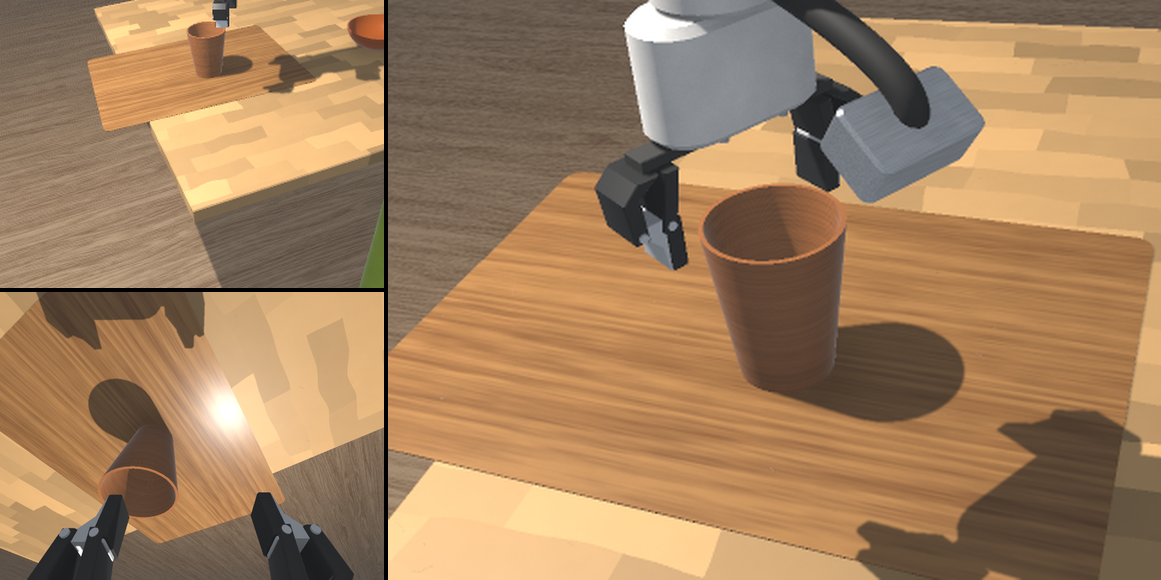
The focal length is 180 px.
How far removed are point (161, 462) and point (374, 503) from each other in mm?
2487

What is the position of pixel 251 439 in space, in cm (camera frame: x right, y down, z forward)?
(9.7, 0.5, 28.9)

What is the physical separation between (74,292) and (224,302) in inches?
6.22

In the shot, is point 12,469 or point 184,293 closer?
point 184,293

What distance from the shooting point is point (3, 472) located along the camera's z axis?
32.1cm

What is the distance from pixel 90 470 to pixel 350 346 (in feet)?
1.400

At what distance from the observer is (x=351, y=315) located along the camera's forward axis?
0.199 meters

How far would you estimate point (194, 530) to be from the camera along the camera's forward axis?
0.436 m

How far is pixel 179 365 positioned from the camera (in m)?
0.224

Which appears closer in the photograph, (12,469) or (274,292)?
(274,292)

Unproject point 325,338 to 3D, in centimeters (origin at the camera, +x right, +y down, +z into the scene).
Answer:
(15.8, -11.6, 21.1)

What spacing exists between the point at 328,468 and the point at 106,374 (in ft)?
5.975

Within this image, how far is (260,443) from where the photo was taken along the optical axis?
0.294 meters

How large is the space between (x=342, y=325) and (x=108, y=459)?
0.373 meters

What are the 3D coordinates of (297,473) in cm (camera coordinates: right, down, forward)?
(89.5, 32.1, 153.0)

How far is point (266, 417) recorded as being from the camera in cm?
26.9

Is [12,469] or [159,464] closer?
[159,464]

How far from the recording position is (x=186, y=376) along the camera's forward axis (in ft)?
0.758

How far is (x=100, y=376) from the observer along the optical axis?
22.9 centimetres

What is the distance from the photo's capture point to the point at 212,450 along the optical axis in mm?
300

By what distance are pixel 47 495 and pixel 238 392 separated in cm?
41.8
